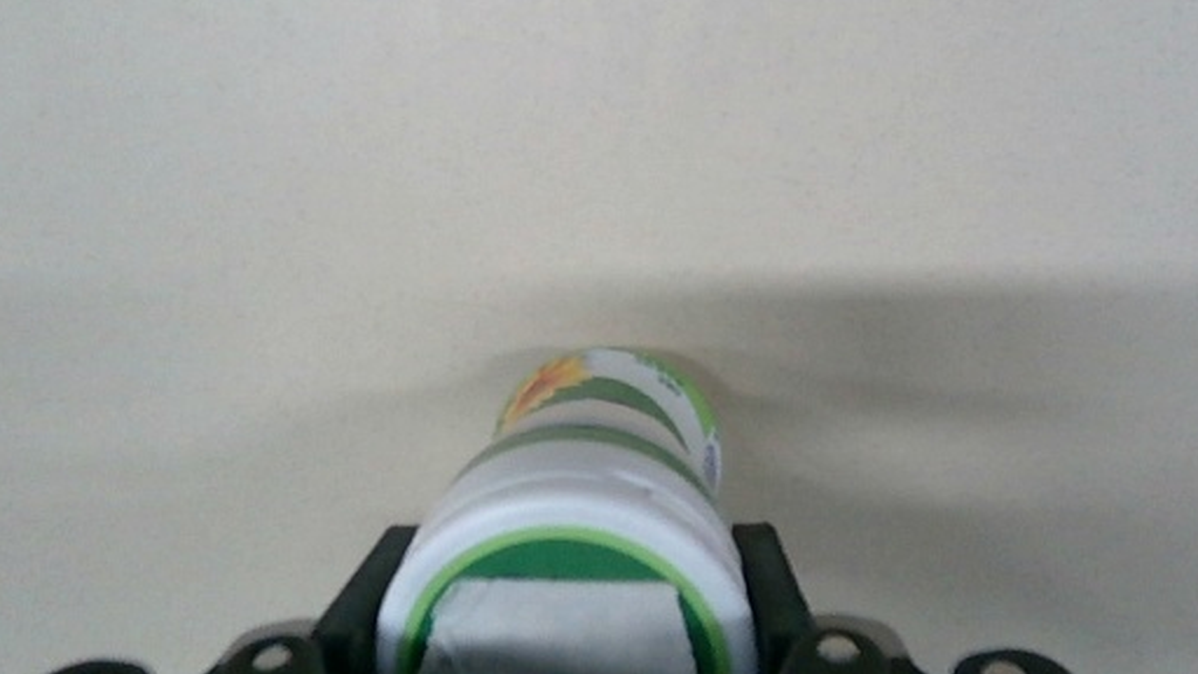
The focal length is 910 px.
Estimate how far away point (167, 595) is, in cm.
23.0
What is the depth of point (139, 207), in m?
0.221
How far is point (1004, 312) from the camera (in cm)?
21.2
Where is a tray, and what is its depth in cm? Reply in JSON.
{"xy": [937, 106], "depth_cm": 20.8}
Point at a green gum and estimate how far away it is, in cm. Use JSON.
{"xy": [581, 483], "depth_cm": 12.4}
